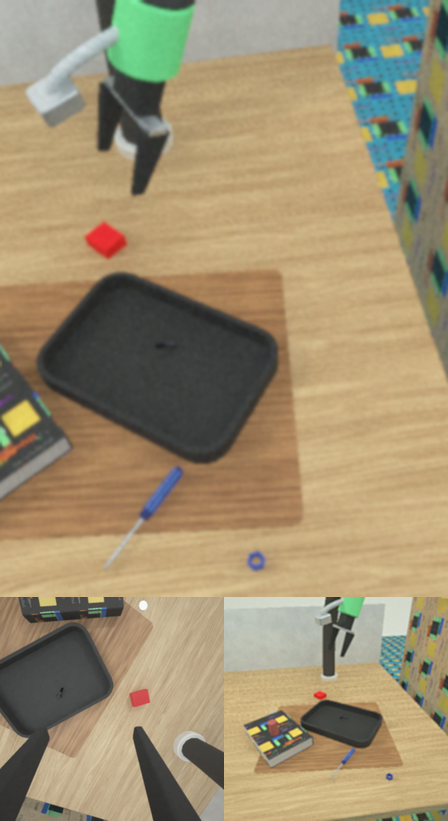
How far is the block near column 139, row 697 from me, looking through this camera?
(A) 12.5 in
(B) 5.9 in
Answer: A
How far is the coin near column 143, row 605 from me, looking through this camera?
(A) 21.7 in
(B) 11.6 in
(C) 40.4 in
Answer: B
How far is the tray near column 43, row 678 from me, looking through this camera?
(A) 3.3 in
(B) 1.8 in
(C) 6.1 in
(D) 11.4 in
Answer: D
